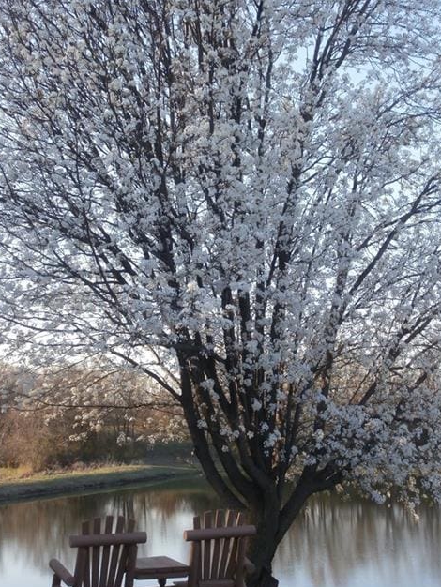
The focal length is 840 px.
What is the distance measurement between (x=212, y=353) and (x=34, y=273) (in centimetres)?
171

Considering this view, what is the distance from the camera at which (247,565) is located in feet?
21.1

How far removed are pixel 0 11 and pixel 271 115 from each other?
2.75 m

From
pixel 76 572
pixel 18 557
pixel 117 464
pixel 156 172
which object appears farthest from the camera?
pixel 117 464

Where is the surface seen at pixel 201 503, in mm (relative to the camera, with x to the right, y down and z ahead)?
(-525, 5720, 22904)

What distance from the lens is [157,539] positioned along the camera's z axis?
17.3 m

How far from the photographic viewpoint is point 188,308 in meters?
6.80

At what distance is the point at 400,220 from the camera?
26.7 ft

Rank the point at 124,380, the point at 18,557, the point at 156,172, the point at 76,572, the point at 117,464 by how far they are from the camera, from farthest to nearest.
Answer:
the point at 117,464
the point at 18,557
the point at 124,380
the point at 156,172
the point at 76,572

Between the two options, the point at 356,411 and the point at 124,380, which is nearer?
the point at 356,411

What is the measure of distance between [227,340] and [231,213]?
1.18m

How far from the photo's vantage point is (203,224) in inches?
298

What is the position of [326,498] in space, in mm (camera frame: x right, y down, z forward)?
(2889, 5610, 22954)

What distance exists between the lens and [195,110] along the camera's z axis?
796 cm

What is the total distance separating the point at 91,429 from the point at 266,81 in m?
4.53

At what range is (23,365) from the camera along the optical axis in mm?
7928

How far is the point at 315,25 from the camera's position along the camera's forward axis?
838 cm

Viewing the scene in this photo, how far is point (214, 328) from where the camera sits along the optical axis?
733cm

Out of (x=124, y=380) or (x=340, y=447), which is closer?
(x=340, y=447)

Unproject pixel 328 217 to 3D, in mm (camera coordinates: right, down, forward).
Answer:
(986, -695, 7691)

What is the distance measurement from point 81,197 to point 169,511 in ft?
51.8

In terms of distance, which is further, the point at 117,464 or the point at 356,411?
the point at 117,464

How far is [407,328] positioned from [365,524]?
40.1ft
